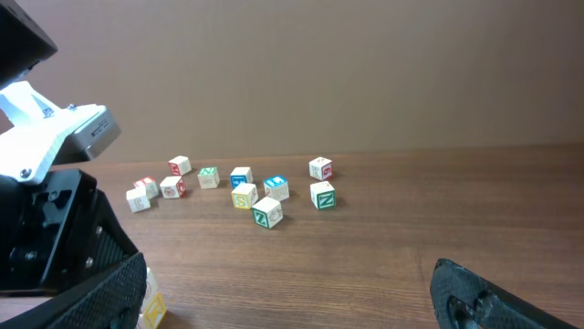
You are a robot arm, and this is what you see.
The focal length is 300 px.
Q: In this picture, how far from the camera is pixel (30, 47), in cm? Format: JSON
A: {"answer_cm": 11.8}
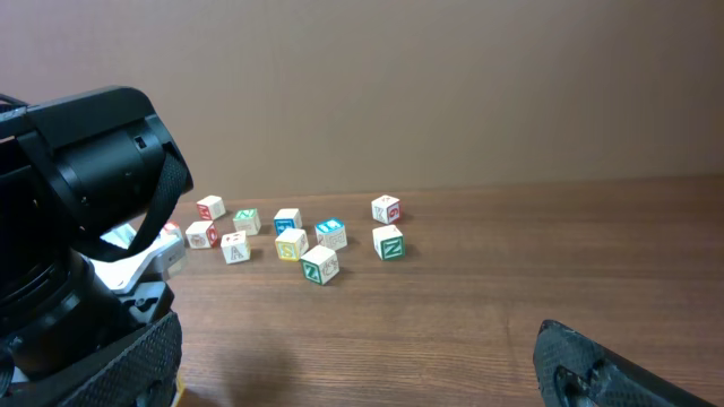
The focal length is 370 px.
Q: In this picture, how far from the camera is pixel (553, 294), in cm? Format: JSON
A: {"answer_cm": 36.3}
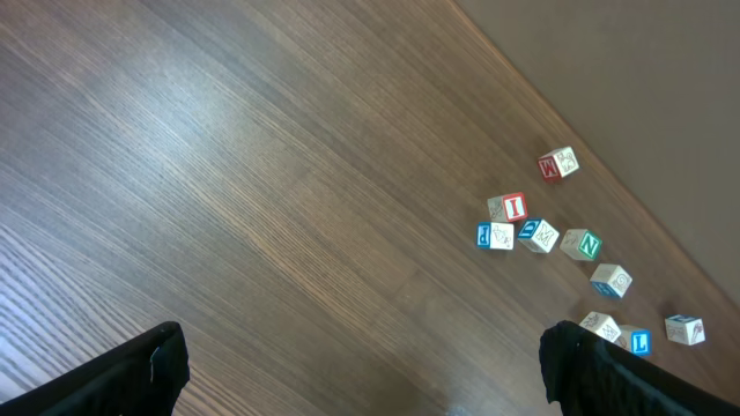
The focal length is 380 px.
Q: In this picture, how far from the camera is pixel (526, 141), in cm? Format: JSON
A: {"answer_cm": 48.6}
